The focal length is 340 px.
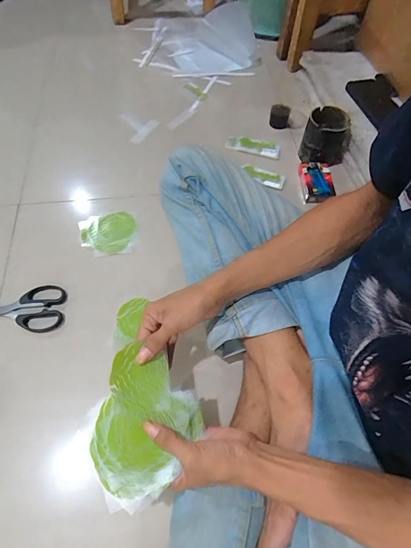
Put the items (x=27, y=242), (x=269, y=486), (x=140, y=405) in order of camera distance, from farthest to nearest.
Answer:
(x=27, y=242), (x=140, y=405), (x=269, y=486)

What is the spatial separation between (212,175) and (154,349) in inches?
10.70

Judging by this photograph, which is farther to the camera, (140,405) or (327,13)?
(327,13)

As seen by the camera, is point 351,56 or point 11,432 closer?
point 11,432

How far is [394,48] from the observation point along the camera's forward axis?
0.788m

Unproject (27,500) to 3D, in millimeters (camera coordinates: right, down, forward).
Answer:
(-236, 300, 444)

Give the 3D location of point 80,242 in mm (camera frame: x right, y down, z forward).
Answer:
(-230, -58, 616)

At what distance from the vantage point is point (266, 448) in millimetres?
367

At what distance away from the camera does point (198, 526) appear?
0.363m

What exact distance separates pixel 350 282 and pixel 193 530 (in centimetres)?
32.1

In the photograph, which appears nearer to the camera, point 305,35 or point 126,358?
point 126,358

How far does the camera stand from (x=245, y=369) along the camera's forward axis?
485 mm

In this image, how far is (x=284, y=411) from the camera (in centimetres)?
40.5

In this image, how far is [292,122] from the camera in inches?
32.53

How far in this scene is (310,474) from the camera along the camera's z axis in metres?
0.337

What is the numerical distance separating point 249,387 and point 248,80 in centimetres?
83.3

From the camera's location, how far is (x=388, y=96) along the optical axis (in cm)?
81.6

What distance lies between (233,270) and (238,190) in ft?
0.488

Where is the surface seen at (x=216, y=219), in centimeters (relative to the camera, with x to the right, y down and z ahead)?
(1.6, -8.0, 49.7)

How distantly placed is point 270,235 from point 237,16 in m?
0.883

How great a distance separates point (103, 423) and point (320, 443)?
0.247m

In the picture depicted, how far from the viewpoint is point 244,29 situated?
1.007 metres

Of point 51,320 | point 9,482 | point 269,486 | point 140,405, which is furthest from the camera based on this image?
point 51,320
